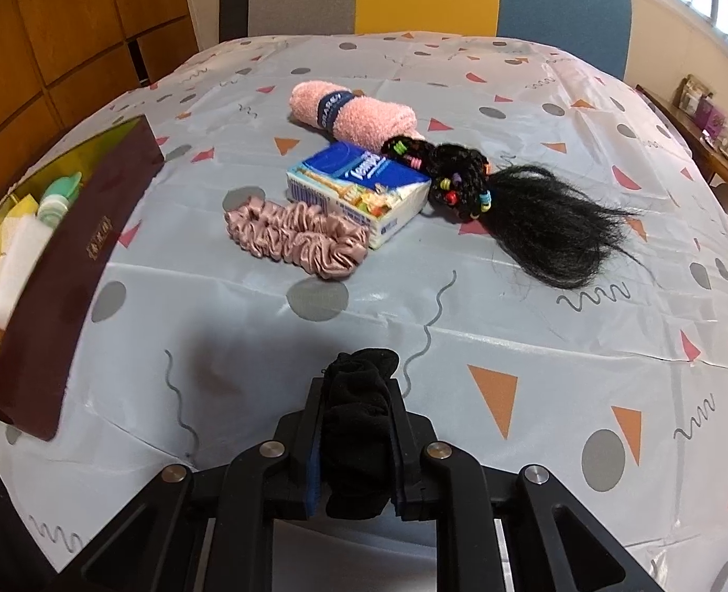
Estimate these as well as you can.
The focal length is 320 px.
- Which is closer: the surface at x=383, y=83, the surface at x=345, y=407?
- the surface at x=345, y=407
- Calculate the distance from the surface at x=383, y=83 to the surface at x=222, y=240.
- 29.8 cm
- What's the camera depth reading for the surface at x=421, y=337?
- 14.8 cm
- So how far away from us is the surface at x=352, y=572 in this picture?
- 8.8 cm
